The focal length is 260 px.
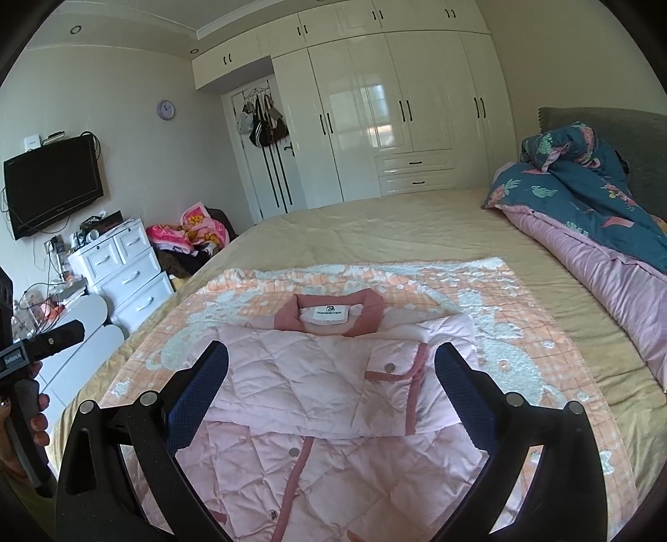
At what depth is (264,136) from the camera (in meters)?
2.769

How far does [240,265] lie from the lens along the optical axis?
0.996m

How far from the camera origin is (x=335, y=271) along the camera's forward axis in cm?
73.3

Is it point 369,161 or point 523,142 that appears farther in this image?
point 369,161

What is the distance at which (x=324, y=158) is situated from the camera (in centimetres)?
240.0

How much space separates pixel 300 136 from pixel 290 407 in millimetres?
2580

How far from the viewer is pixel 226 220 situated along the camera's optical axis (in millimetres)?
2285

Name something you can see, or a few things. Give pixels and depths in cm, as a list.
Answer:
- jacket (317, 388): 31.8 cm

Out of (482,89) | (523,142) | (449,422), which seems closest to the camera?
(449,422)

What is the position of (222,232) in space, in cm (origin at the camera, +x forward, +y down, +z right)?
(215.5, -38.0, -98.9)

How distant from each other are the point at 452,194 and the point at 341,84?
5.235 feet

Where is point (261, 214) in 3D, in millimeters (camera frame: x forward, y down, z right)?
(3422, -824, -982)

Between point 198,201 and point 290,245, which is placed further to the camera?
point 198,201

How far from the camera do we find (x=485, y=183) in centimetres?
218.9

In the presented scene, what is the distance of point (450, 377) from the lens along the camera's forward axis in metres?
0.088

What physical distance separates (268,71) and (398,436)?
11.162 ft

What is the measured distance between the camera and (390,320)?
0.468 m

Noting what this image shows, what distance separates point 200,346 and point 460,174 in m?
2.622
